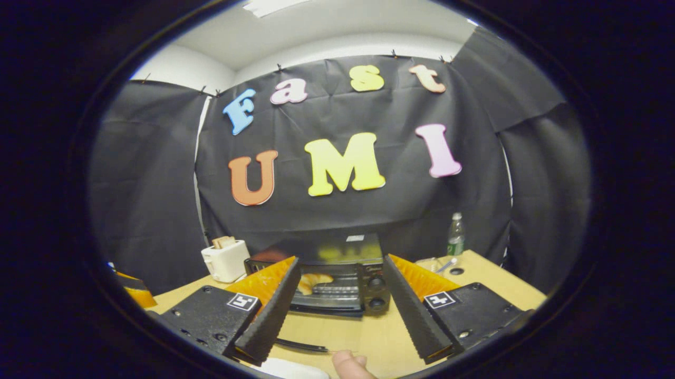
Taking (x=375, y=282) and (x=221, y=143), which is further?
(x=221, y=143)

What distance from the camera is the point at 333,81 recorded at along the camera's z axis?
0.784m

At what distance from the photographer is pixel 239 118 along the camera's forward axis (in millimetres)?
822

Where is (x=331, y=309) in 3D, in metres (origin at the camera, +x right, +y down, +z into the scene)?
(-0.017, 0.336, 0.335)

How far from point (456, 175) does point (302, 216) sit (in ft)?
2.543

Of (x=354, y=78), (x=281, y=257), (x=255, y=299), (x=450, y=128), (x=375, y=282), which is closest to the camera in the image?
(x=255, y=299)

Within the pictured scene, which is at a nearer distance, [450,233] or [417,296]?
[417,296]

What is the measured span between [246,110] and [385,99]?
32.74 inches

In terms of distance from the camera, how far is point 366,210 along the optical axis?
733mm

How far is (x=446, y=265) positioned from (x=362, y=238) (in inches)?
10.92

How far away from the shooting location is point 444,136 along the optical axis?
0.676 metres

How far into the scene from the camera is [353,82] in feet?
2.521

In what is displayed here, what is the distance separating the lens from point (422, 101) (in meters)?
0.699

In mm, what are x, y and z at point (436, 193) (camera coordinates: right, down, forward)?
(447, 3, 680)

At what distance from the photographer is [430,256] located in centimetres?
66.3

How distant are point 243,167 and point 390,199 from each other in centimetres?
78.3

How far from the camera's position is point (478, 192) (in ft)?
2.066
